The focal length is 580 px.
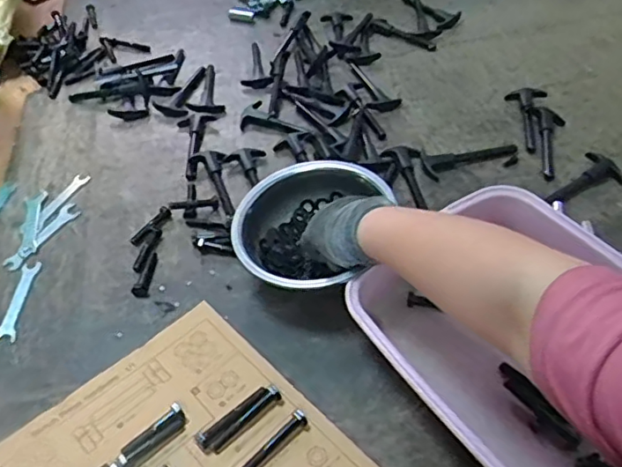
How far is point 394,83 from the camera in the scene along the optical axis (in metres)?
0.914

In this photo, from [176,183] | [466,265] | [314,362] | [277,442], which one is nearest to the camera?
[466,265]

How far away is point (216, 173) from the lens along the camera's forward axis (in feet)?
2.533

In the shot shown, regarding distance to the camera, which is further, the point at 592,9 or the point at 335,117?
the point at 592,9

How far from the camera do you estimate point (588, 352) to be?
0.321 m

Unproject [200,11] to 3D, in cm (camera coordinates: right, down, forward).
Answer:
(-21.7, -43.6, 113.5)

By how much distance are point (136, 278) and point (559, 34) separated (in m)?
0.834

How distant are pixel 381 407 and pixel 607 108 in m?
0.593

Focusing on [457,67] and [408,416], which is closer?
[408,416]

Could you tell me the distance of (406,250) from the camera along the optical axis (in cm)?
46.3

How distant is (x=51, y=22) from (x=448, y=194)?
0.821 m

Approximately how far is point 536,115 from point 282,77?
0.388 meters

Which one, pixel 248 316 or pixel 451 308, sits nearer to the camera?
pixel 451 308

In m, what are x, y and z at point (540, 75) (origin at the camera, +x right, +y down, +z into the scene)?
(0.365, -0.252, 0.920)

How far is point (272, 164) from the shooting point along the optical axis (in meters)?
0.791

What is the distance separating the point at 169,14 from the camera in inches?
44.47

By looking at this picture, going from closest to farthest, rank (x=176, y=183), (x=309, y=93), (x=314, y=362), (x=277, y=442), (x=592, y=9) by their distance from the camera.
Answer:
(x=277, y=442), (x=314, y=362), (x=176, y=183), (x=309, y=93), (x=592, y=9)

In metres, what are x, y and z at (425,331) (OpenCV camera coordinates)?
(0.113, 0.097, 0.577)

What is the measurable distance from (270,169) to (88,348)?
326 mm

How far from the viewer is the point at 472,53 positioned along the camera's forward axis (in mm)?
969

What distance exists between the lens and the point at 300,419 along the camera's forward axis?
0.522m

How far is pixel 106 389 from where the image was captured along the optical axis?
22.02 inches

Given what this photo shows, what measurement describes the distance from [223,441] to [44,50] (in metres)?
0.778
